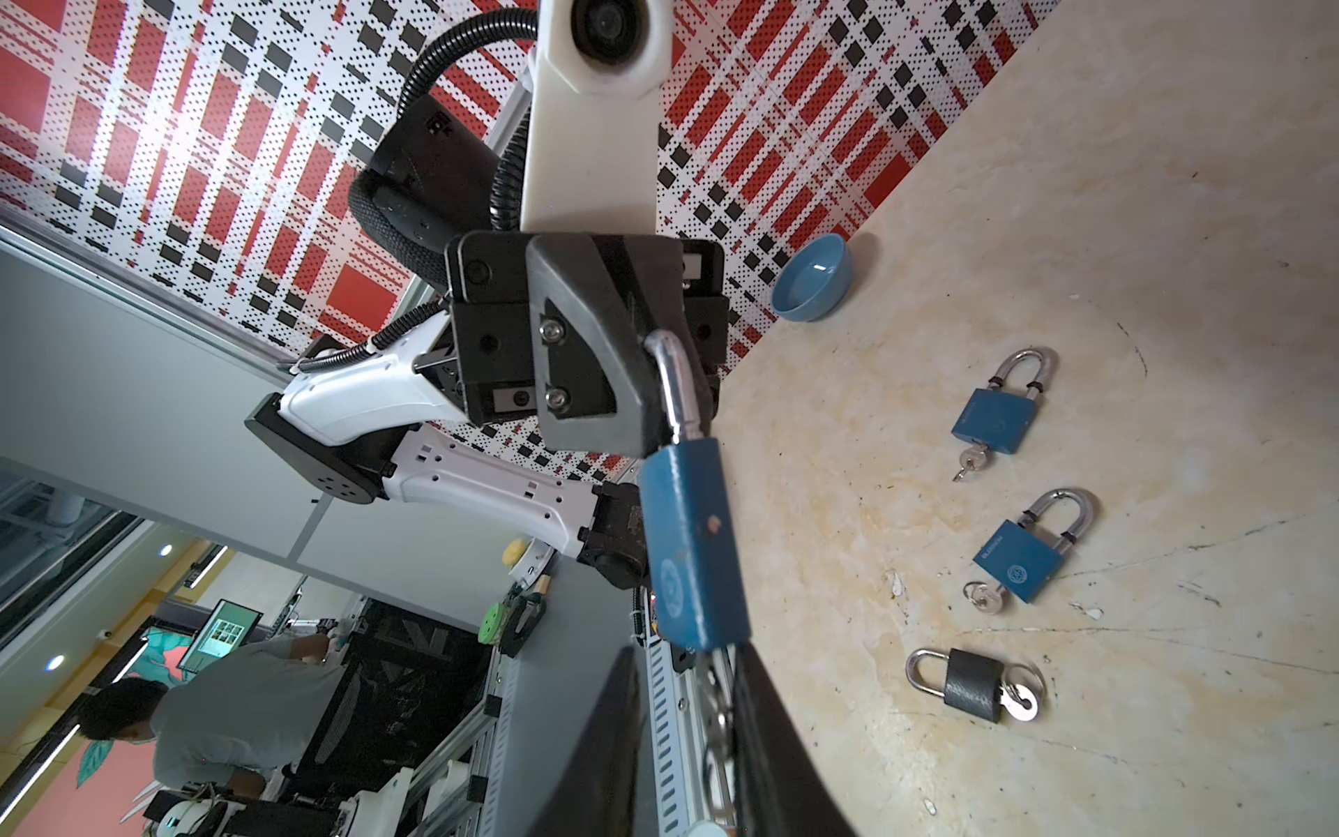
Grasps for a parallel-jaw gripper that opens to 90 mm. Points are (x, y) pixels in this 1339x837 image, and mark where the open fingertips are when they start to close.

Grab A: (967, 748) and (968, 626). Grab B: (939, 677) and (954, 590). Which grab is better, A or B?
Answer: A

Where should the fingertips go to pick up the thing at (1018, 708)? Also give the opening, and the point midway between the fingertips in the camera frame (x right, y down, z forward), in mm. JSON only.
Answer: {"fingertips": [[983, 743], [994, 641]], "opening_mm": 54, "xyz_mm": [186, 158, 280]}

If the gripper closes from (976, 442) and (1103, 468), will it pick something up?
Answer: No

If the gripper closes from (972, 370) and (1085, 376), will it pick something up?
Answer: No

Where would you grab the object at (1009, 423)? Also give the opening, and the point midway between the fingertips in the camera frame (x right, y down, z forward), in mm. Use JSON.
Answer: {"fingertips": [[943, 417], [1064, 438]], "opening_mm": 88, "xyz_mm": [240, 12, 354]}

